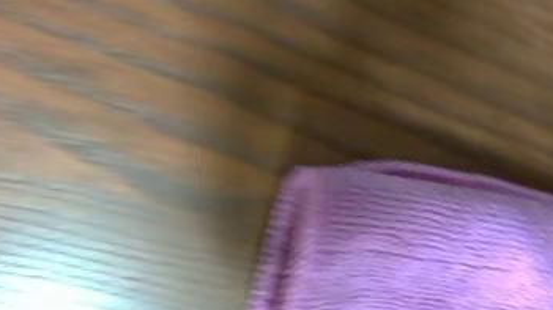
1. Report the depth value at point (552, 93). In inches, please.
Depth: 7.0 in.
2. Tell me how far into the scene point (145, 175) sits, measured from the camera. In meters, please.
I'd say 0.160 m.
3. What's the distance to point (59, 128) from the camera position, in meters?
About 0.156 m.
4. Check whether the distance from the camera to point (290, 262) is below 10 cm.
no
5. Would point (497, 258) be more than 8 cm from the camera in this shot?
yes
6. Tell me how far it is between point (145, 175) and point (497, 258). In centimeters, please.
About 11.5 cm.
